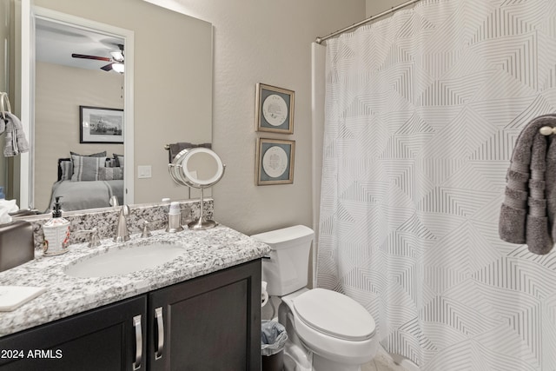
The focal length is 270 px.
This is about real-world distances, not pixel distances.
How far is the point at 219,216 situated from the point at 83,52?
38.7 inches

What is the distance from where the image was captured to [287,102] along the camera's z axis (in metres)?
1.85

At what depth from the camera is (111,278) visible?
2.59ft

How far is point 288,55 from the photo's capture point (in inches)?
73.0

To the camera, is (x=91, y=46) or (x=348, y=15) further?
(x=348, y=15)

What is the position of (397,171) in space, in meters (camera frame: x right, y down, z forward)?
(0.68, -0.08, 1.55)

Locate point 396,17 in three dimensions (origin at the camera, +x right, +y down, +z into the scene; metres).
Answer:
(0.68, -0.96, 1.55)

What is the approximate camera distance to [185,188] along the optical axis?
1.43 meters

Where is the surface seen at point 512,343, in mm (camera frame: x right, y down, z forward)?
(1044, 703, 1200)

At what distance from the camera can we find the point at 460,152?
132 centimetres

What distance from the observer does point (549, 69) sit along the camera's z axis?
3.58ft

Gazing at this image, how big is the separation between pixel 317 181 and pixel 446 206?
88 cm

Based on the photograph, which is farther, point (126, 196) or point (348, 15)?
point (348, 15)

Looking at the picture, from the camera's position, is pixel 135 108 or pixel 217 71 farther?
pixel 217 71

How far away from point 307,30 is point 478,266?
5.94ft

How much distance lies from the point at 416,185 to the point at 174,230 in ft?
4.16

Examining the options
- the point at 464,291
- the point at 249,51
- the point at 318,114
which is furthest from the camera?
the point at 318,114

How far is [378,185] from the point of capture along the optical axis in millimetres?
1646

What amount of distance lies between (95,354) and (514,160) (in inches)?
51.5

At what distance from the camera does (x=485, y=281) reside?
1.26m

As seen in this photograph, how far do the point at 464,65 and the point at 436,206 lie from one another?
697 millimetres

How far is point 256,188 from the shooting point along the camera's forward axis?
5.70 feet

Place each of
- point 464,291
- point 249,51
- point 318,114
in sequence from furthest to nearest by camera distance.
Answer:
1. point 318,114
2. point 249,51
3. point 464,291
